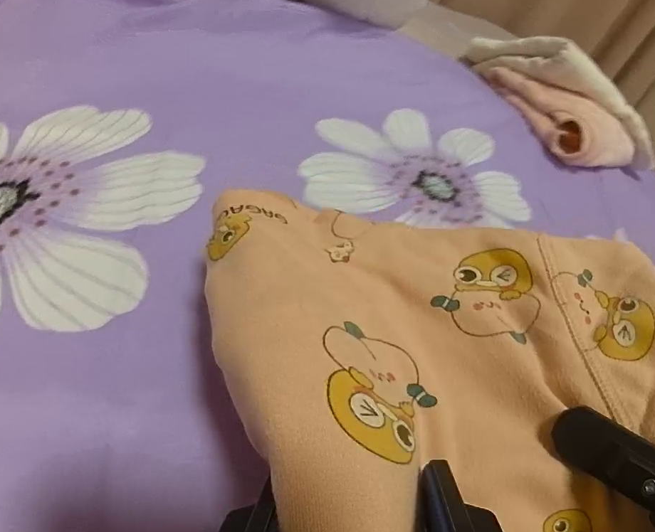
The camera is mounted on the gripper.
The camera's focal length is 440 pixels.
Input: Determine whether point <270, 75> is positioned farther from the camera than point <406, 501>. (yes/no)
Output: Yes.
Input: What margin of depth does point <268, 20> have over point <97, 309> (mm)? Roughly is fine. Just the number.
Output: 244
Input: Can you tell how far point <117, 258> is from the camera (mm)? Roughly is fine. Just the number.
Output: 199
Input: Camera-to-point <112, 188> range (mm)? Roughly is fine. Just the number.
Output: 235
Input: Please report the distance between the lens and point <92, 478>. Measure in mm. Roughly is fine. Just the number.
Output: 124
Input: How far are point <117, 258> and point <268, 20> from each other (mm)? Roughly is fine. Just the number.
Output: 343
